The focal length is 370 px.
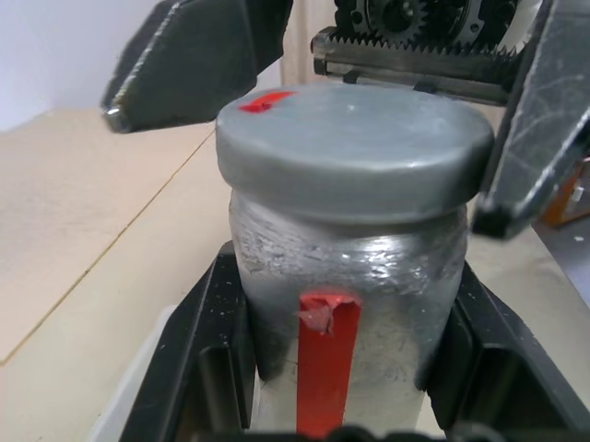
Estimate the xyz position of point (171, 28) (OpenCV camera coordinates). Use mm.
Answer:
(-23, -36, 66)

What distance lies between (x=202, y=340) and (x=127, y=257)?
296 mm

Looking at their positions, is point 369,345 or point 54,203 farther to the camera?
point 54,203

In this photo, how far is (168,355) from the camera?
5.9 cm

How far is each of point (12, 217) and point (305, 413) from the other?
448mm

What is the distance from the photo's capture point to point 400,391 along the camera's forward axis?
7.0cm

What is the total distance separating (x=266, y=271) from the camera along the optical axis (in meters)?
0.06

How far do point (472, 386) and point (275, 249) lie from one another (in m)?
0.04

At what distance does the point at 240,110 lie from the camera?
62mm

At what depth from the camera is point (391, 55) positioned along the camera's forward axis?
0.10 meters

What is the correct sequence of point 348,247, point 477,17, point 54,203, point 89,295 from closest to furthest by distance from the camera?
point 348,247
point 477,17
point 89,295
point 54,203

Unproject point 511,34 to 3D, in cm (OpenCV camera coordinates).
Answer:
(5.5, -4.8, 9.1)

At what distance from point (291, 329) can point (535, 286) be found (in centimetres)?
27.7

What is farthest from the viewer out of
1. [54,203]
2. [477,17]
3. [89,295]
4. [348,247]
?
[54,203]

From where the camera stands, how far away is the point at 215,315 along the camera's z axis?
0.06m

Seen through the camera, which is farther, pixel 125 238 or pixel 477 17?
pixel 125 238

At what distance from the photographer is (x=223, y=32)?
0.08 meters

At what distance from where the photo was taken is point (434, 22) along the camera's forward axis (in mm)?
98

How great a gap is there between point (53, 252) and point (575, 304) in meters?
0.43

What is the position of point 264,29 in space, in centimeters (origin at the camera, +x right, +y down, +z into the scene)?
(-0.9, -5.3, 10.0)

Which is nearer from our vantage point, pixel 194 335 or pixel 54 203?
pixel 194 335

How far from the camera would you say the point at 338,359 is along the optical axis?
2.43 inches
